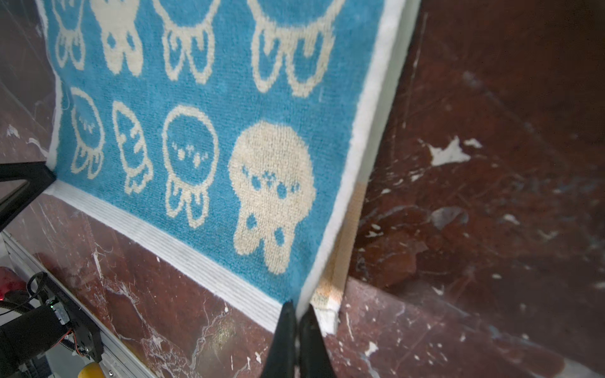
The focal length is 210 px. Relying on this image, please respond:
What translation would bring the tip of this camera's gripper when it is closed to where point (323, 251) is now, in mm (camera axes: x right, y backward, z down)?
(15, -7, -23)

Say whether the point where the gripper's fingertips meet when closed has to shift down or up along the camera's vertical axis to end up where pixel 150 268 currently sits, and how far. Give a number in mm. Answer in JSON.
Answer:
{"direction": "down", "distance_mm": 20}

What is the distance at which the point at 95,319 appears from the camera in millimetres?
324

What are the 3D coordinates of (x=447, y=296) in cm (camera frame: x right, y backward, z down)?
(6.5, -9.1, 4.3)

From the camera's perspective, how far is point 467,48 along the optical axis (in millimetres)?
70

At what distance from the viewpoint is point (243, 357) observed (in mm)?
169

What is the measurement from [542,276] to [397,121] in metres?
0.072

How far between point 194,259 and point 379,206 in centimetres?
12.6

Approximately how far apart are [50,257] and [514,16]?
1.897 ft

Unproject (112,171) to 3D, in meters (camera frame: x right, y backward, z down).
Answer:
(-0.146, -0.170, -0.014)

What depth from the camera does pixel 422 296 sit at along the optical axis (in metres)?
0.095

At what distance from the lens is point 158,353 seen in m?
0.245

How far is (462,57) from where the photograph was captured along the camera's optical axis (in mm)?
71

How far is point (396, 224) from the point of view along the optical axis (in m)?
0.093

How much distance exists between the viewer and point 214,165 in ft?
0.396

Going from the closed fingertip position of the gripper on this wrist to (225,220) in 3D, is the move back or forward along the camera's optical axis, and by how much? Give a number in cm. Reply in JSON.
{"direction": "forward", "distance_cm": 3.3}

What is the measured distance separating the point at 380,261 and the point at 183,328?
7.93 inches

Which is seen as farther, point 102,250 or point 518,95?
point 102,250

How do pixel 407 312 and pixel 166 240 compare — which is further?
pixel 166 240

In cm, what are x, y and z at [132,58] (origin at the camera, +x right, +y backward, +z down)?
(-10.2, -13.4, -7.8)

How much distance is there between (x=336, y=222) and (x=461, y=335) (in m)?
0.070

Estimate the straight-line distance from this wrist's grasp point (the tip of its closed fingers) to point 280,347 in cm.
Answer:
2.8

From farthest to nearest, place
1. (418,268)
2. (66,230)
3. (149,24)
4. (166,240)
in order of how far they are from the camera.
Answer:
(66,230)
(166,240)
(149,24)
(418,268)

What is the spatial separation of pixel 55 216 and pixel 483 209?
454 mm

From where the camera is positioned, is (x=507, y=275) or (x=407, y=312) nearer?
(x=507, y=275)

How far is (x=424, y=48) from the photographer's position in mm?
74

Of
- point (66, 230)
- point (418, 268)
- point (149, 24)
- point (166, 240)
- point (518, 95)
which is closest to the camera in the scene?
point (518, 95)
